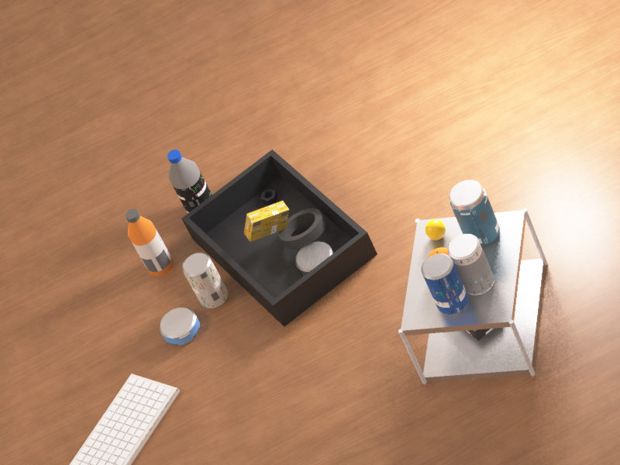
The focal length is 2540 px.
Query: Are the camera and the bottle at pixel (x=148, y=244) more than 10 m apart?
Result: No.
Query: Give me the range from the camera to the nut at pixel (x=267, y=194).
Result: 5.72 m.
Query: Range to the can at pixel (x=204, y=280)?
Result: 5.49 m.
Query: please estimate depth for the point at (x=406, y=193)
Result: 5.60 m.
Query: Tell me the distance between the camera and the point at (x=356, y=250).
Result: 5.47 m.
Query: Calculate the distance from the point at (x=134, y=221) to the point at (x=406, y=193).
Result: 0.60 m.
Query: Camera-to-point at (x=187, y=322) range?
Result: 5.51 m.
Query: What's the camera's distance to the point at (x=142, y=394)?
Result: 5.44 m.
